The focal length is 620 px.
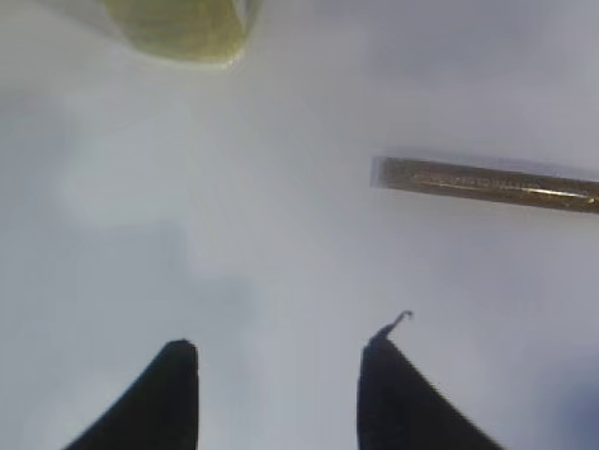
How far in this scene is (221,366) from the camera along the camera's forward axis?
0.960 feet

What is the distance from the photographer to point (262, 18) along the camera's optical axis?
0.963 feet

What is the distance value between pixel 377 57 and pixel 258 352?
148mm

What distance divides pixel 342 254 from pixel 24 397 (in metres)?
0.17

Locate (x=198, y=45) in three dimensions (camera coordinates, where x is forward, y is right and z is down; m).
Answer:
(0.273, -0.045, -0.079)

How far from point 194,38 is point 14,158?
10.8cm

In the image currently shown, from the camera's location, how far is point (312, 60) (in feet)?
0.96

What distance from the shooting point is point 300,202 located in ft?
0.96

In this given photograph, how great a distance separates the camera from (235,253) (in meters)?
0.29

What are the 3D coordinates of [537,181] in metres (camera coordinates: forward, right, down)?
(0.280, 0.104, -0.019)

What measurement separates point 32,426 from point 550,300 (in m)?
0.25

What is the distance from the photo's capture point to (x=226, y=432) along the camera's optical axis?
29.3 centimetres

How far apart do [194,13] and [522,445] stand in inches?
9.22

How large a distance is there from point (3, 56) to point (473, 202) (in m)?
0.23

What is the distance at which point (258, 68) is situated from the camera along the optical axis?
0.29 meters

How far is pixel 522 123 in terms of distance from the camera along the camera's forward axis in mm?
291

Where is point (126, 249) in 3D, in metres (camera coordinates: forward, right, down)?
(0.293, -0.082, 0.012)

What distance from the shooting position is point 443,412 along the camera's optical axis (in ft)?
0.30
